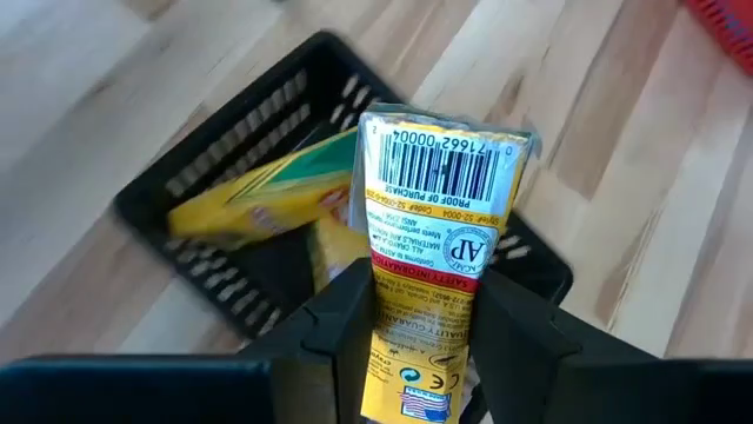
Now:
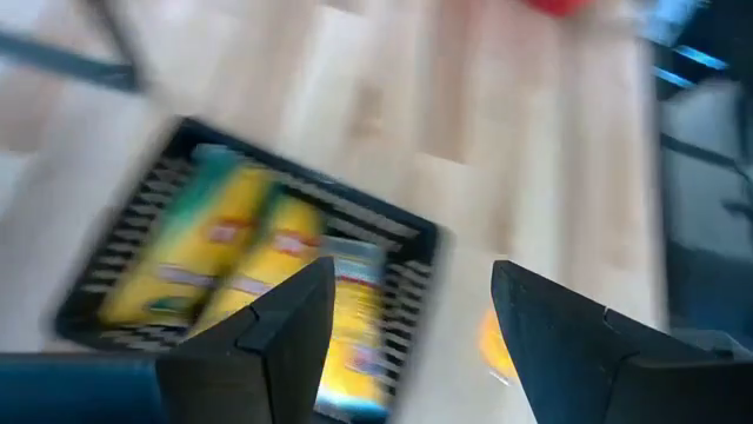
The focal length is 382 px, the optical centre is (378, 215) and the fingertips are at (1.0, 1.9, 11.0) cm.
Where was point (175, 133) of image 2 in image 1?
[315, 44]
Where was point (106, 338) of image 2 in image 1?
[174, 251]
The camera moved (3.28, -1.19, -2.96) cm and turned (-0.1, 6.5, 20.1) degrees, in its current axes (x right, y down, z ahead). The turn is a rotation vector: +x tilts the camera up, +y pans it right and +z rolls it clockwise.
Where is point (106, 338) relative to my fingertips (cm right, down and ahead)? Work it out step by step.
Match in image 1: (174, 251)
Lens distortion: small
Without the rotation = (174, 251) rotated by (0.1, -6.5, -20.1) degrees = (143, 333)
Shift in x = 143 - 106 = 37 px
Pixels from centre = 143 - 378 = -235 px
Depth = (focal length * move right - pixels from centre * move ahead) / shift = (382 * 3.28 - (-235) * (-2.96)) / 37 = (1252.96 - 695.6) / 37 = 557.36 / 37 = 15.1 cm
Right of the camera = (x - centre x) * depth / focal length = (106 - 378) * 15.1 / 382 = -10.8 cm
Down from the camera = (y - centre y) * depth / focal length = (338 - 215) * 15.1 / 382 = 4.9 cm
Offset = (right, down, depth) - fingertips = (-10.8, 4.9, 15.1) - (1.0, 1.9, 11.0) = (-11.8, 3.0, 4.1) cm
Would closing now pinch that exact spot? no
